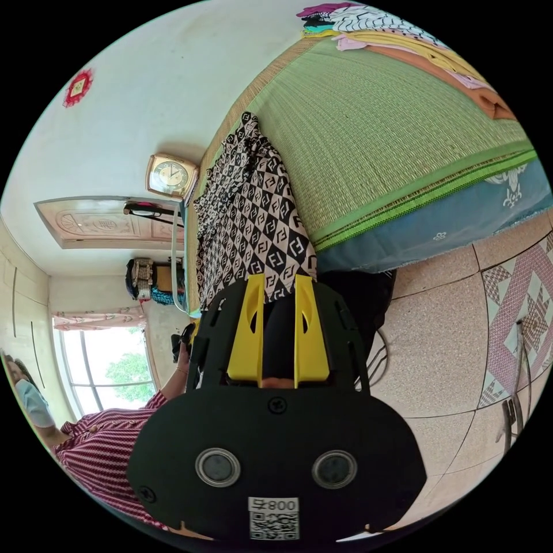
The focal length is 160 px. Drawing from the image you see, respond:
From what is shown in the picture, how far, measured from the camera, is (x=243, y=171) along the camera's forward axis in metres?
0.380

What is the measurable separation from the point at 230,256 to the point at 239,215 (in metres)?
0.121

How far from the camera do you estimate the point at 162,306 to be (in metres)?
2.610

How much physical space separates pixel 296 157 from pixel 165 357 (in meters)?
3.499

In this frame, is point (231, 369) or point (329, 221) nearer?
point (231, 369)

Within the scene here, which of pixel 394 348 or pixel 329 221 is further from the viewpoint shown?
pixel 394 348

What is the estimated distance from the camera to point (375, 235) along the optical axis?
189 mm

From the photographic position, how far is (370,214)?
0.572 ft

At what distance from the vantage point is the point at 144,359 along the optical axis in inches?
89.32

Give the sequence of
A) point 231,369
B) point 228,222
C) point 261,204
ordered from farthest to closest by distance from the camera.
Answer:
point 228,222 → point 261,204 → point 231,369

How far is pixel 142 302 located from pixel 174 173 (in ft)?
8.388

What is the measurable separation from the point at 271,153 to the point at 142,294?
272.7cm

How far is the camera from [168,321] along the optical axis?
103.35 inches

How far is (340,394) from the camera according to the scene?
4.7 centimetres

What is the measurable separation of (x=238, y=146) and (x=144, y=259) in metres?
2.374

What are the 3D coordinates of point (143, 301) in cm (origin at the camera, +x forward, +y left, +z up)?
(236.8, 247.3, -37.7)

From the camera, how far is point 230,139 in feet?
1.639

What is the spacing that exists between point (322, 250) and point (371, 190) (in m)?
0.111

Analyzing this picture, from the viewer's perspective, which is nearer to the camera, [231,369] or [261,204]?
[231,369]

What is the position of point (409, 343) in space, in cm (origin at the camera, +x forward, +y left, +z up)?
(53.0, -57.8, -27.2)

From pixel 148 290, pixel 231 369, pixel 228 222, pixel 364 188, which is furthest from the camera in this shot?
pixel 148 290

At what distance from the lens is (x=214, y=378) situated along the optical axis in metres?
0.056

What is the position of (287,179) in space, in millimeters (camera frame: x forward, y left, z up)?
(282, -21, 201)
